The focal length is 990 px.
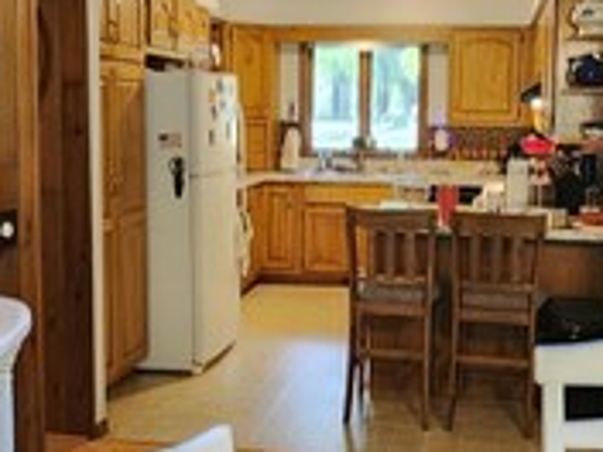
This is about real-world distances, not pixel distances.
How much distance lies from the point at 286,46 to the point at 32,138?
5.45 meters

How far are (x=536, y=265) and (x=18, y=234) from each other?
2.28 meters

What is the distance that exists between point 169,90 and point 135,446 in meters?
1.82

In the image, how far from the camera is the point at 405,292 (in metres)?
4.39

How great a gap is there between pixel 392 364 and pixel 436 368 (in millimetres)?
322

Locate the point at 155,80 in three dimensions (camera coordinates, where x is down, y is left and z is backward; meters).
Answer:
(-0.73, 0.73, -4.97)

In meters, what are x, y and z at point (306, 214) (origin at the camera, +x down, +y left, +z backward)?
(-0.09, -0.04, -7.74)

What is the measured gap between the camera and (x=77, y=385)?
4185mm

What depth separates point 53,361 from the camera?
13.7 ft

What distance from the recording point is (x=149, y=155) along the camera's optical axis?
4.98 metres

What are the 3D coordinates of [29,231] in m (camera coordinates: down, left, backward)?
(0.02, 0.79, -2.87)

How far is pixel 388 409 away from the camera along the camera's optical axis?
4610 mm

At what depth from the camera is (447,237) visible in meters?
4.59

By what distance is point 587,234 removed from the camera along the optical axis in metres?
4.45

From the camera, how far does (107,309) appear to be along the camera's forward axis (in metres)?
4.57

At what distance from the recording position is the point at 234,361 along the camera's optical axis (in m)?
5.48

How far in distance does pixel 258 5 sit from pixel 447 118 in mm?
1768
